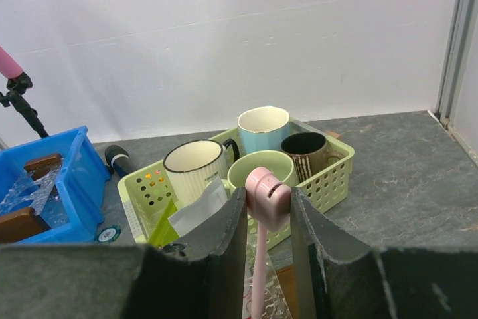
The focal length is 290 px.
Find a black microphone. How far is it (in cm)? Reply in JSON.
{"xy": [116, 156], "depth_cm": 58.5}
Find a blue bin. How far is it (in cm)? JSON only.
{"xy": [83, 176], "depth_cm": 48.6}
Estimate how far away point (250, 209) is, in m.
0.14
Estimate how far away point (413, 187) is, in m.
0.43
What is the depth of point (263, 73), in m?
0.64
